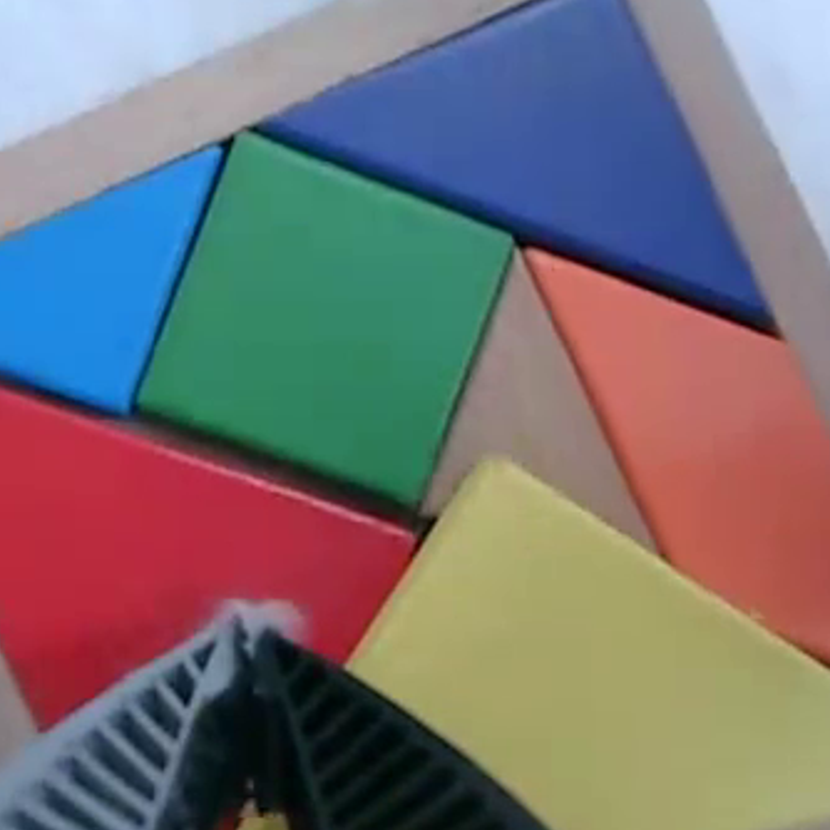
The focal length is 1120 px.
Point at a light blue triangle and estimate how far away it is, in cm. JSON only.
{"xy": [53, 299], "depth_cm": 12.9}
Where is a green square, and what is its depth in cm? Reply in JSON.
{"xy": [326, 314], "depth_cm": 13.1}
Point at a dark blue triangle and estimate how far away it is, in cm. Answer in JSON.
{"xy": [538, 113], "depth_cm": 13.5}
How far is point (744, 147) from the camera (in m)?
0.137
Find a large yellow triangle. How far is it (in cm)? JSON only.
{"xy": [637, 697], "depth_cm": 12.5}
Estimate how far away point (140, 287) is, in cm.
12.9
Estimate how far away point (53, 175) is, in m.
0.132
